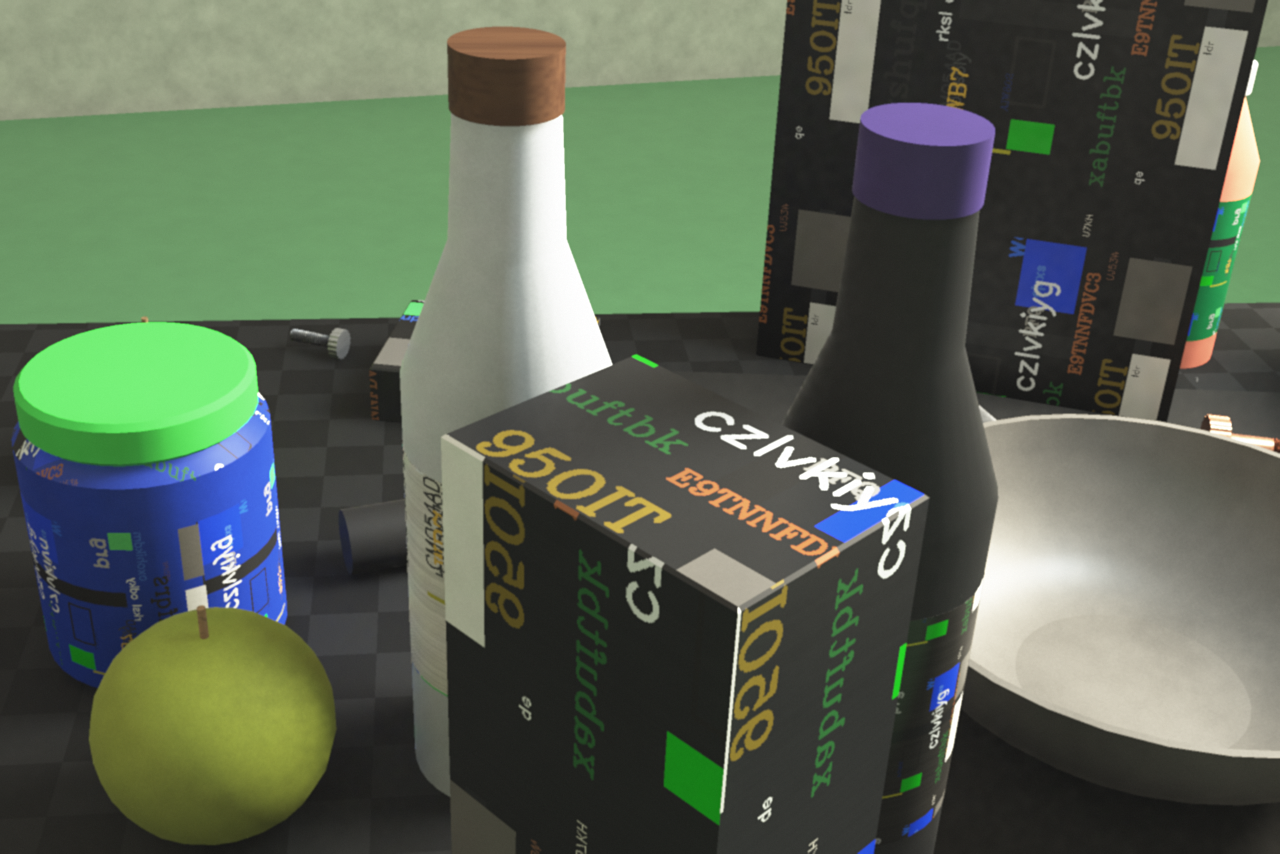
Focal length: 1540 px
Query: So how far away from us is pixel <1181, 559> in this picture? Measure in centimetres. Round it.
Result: By my estimate, pixel <1181, 559> is 58 centimetres from the camera.
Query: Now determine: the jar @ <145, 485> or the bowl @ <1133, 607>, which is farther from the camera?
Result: In terms of distance to the camera, between the jar @ <145, 485> and the bowl @ <1133, 607> the larger belongs to the bowl.
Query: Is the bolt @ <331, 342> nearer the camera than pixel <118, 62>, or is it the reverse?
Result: Of pixel <118, 62> and the bolt @ <331, 342>, the one nearer the lens is the bolt @ <331, 342>.
